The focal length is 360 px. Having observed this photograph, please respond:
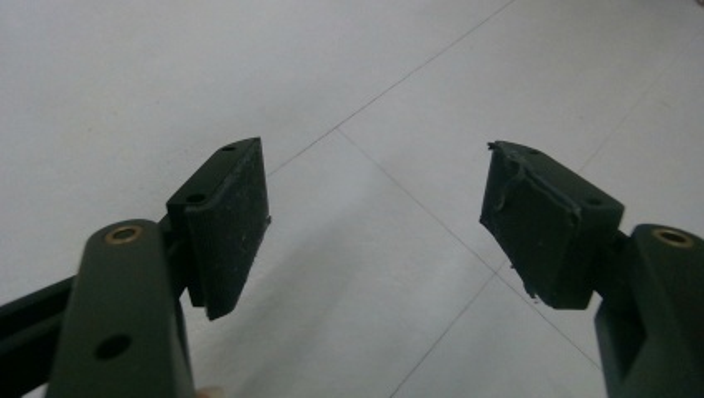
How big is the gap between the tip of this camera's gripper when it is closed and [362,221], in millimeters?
42

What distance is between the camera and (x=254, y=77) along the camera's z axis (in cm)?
17.6

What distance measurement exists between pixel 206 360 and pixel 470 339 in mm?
92

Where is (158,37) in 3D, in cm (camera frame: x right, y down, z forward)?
(-9.9, -8.3, 18.2)

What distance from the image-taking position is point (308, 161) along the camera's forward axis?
158 millimetres

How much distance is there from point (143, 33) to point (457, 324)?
0.201 meters

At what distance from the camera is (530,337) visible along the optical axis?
0.434ft

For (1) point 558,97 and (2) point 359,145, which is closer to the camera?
(2) point 359,145

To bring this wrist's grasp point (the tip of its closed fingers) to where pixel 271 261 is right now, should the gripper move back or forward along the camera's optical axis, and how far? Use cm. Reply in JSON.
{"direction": "forward", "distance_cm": 2.9}

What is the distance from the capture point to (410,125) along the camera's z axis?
0.560 feet

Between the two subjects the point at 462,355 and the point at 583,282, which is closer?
the point at 583,282

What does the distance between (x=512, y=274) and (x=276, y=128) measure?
0.118 meters

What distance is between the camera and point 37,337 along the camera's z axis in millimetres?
63

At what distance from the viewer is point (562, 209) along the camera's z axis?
0.247 ft

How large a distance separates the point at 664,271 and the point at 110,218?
0.167 meters

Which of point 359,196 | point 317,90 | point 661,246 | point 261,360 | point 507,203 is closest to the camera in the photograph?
point 661,246

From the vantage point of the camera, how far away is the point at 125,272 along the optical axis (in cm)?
6.7

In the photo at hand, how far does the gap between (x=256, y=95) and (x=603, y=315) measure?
15.6 centimetres

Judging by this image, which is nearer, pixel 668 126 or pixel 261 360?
pixel 261 360

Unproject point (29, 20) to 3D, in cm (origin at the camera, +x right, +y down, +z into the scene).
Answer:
(-16.1, -8.9, 17.9)

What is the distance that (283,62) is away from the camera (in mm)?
182

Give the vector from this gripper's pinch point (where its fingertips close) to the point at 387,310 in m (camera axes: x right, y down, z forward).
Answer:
(0.008, 0.046, 0.025)

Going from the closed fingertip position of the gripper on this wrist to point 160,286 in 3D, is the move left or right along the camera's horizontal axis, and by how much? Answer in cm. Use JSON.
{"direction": "left", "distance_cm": 3.9}

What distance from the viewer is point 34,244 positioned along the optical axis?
13.2 cm

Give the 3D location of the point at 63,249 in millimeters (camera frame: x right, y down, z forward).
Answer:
(-107, 19, 132)

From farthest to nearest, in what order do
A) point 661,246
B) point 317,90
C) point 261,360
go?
point 317,90 → point 261,360 → point 661,246

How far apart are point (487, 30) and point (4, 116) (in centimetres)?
24.0
